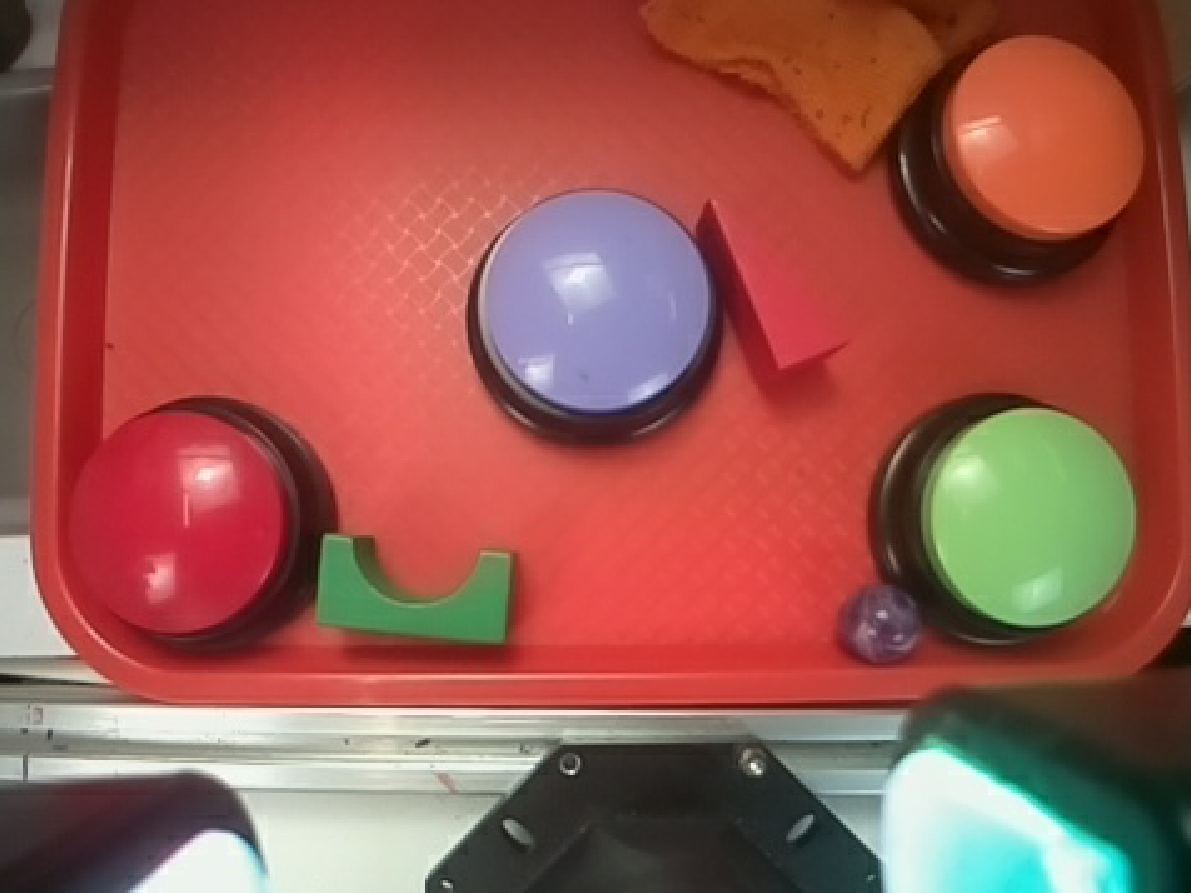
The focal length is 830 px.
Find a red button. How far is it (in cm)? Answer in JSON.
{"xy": [181, 521], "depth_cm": 25.0}
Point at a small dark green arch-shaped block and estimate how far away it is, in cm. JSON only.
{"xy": [359, 601], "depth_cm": 25.8}
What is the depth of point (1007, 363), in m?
0.291
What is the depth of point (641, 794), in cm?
26.5
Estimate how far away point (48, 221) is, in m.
0.270
